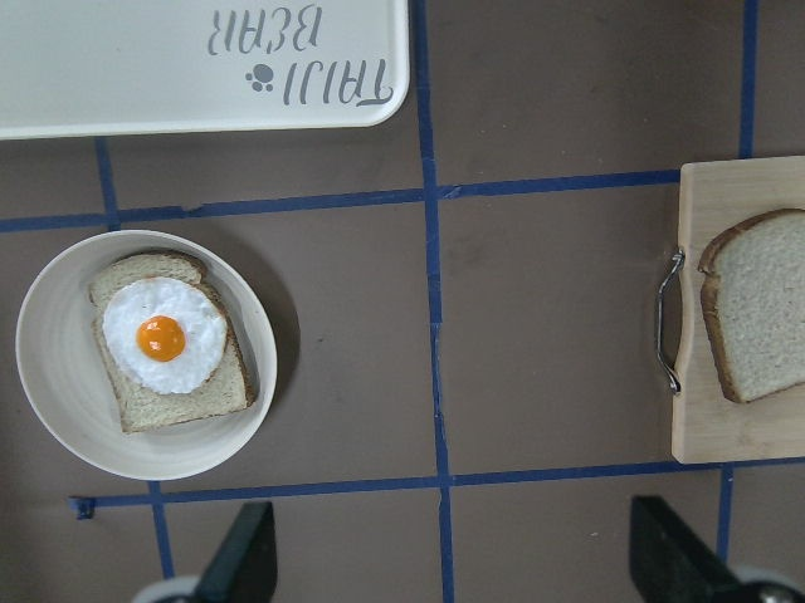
If something struck the tray located at (91, 68) on its right as seen in the photo, would the tray located at (91, 68) move toward the middle or the edge of the frame? the edge
Stitching this image onto the left end of a panorama, would the cutting board located at (722, 194) sit nearer the stitch line than the far edge? yes
